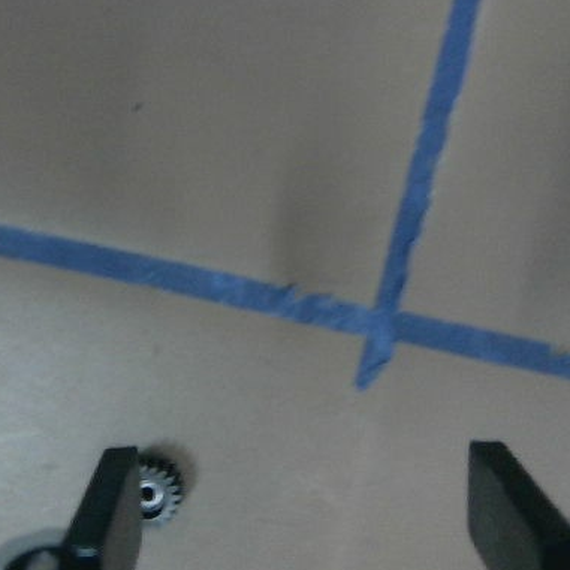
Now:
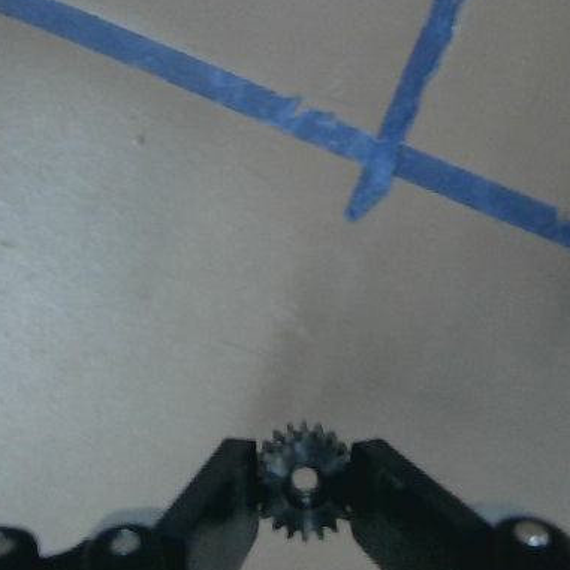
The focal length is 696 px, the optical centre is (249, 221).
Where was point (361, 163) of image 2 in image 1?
[362, 335]
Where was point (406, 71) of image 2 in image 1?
[388, 244]
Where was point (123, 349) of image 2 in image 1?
[174, 543]
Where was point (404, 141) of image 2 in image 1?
[400, 307]
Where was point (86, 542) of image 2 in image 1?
on the gripper
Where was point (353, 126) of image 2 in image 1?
[350, 302]
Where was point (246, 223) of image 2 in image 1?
[266, 409]
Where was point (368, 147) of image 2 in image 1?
[367, 319]
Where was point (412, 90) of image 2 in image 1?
[396, 261]
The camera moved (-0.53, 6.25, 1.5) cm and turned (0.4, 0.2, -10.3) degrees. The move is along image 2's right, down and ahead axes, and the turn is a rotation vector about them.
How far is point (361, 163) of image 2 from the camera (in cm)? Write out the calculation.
Same point in image 1: (362, 335)
Lens distortion: small
Without the rotation = (362, 335) rotated by (-0.4, -0.2, 10.3) degrees = (337, 358)
Shift in y = 358 − 163 = 195 px
Pixels from centre = 358 − 221 = 137 px
Depth = (focal length × move down − pixels from centre × move ahead) / shift = (696 × 6.25 − 137 × 1.5) / 195 = (4350 − 205.5) / 195 = 4144.5 / 195 = 21.3 cm
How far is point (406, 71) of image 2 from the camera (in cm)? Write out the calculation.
Same point in image 1: (388, 244)
Lens distortion: small
Without the rotation = (388, 244) rotated by (-0.4, -0.2, 10.3) degrees = (379, 273)
Shift in y = 273 − 71 = 202 px
Pixels from centre = 273 − 221 = 52 px
Depth = (focal length × move down − pixels from centre × move ahead) / shift = (696 × 6.25 − 52 × 1.5) / 202 = (4350 − 78) / 202 = 4272 / 202 = 21.1 cm
